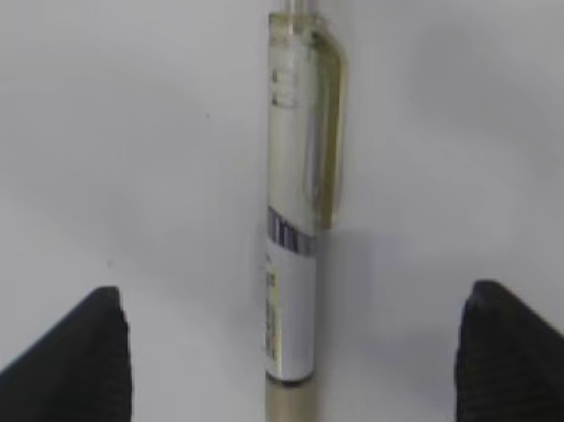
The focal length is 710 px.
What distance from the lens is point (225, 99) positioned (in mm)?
162

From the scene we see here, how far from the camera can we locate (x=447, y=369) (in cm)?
17.6

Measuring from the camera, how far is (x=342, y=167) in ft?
0.536

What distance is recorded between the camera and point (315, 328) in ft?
0.576

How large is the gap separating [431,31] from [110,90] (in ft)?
0.245

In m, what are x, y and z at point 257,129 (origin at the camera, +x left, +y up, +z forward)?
(0.006, 0.019, 0.164)

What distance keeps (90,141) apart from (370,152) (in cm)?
6.7

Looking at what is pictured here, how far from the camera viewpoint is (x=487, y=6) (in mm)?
147

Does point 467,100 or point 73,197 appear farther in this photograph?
point 73,197

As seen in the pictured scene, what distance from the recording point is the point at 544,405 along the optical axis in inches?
3.37

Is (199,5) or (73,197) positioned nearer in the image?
(199,5)

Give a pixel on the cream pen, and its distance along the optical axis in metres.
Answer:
(297, 269), 0.163 metres

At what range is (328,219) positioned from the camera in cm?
16.6

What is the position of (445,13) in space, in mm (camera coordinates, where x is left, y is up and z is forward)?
(-35, 42, 148)

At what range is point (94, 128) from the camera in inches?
6.68

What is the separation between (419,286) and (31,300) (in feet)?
0.325

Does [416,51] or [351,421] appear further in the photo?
[351,421]

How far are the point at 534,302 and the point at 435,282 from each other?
23mm
